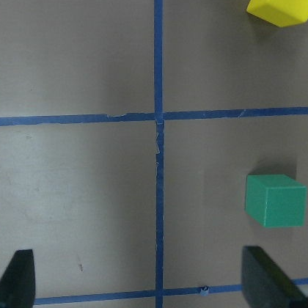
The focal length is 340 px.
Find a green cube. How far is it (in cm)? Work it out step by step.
Pixel: (275, 199)
Edge pixels: (276, 174), (276, 227)
Size in pixels = 227 − 174 = 53 px
Actual size ≈ 6.5 cm
Depth = focal length × actual size / size in pixels = 340 × 6.5 / 53 = 41.7 cm
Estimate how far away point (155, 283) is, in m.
0.46
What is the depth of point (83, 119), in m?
0.41
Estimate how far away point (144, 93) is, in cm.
40.9
